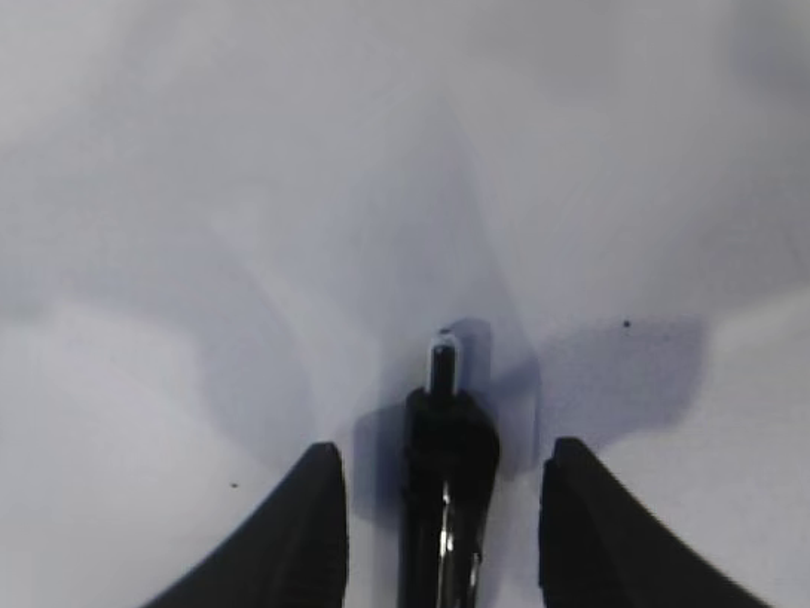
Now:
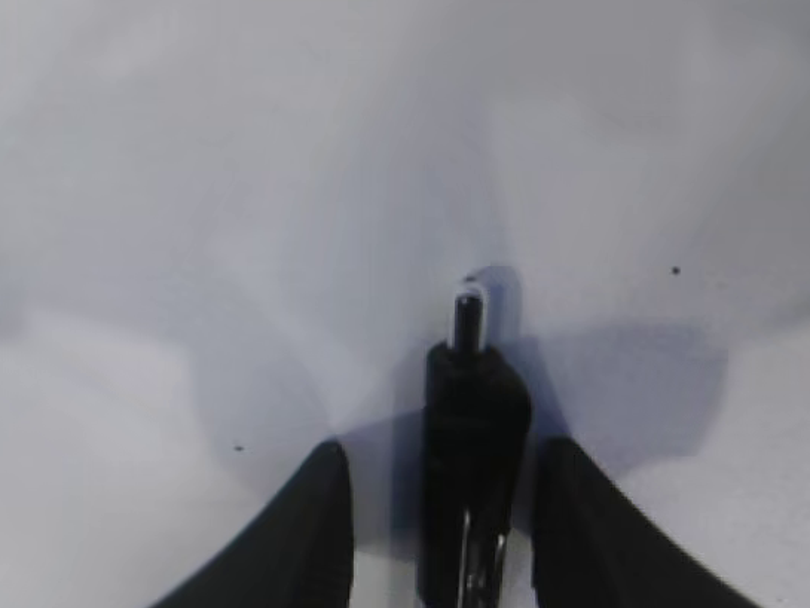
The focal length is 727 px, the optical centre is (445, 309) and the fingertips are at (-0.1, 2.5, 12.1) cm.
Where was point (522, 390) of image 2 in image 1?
[491, 430]
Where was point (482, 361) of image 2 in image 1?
[454, 407]
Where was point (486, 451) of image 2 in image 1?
[460, 485]
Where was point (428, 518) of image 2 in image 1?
[407, 546]
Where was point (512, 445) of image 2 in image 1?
[484, 477]
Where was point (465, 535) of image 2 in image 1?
[441, 566]
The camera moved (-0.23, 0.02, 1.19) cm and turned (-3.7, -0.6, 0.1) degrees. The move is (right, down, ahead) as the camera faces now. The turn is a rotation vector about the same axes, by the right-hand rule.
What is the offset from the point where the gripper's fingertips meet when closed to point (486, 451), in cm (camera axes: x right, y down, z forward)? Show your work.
Match in image 1: (460, 485)
Lens distortion: small
Without the rotation = (460, 485) rotated by (3.7, 0.6, -0.1) degrees = (468, 436)
Shift in x = 468 - 486 = -18 px
Pixels from centre = 468 - 445 = 23 px
Depth = (focal length * move right - pixels from centre * move ahead) / shift = (727 * (-0.23) - 23 * 1.19) / (-18) = (-167.21 - 27.37) / (-18) = -194.58 / (-18) = 10.8 cm
Right of the camera = (x - centre x) * depth / focal length = (486 - 445) * 10.8 / 727 = 0.6 cm
Down from the camera = (y - centre y) * depth / focal length = (451 - 309) * 10.8 / 727 = 2.1 cm
From the fingertips = (right, down, depth) - fingertips = (0.6, 2.1, 10.8) - (-0.1, 2.5, 12.1) = (0.7, -0.4, -1.3) cm
Between the fingers? yes
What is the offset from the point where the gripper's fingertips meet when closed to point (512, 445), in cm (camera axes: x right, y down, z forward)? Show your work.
Match in image 1: (484, 477)
Lens distortion: small
Without the rotation = (484, 477) rotated by (3.7, 0.6, -0.1) degrees = (491, 428)
Shift in x = 491 - 512 = -21 px
Pixels from centre = 491 - 445 = 46 px
Depth = (focal length * move right - pixels from centre * move ahead) / shift = (727 * (-0.23) - 46 * 1.19) / (-21) = (-167.21 - 54.74) / (-21) = -221.95 / (-21) = 10.6 cm
Right of the camera = (x - centre x) * depth / focal length = (512 - 445) * 10.6 / 727 = 1.0 cm
Down from the camera = (y - centre y) * depth / focal length = (445 - 309) * 10.6 / 727 = 2.0 cm
From the fingertips = (right, down, depth) - fingertips = (1.0, 2.0, 10.6) - (-0.1, 2.5, 12.1) = (1.1, -0.5, -1.5) cm
Between the fingers? maybe
